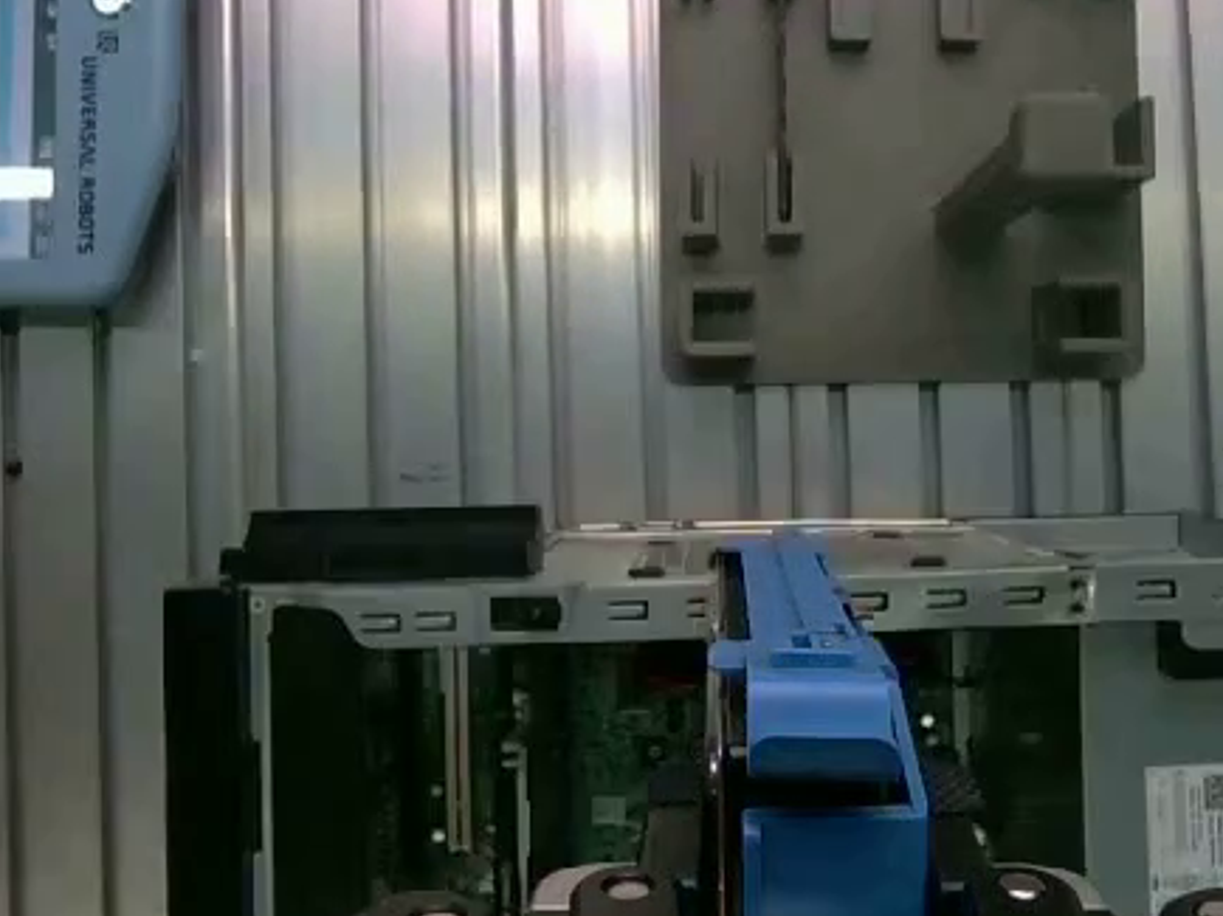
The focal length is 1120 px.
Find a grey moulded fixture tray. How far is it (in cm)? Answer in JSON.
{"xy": [894, 119], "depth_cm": 48.2}
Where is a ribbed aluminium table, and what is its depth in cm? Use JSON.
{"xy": [404, 260], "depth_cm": 48.8}
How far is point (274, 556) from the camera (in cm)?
32.7
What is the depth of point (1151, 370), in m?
0.489
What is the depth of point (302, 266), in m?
0.488
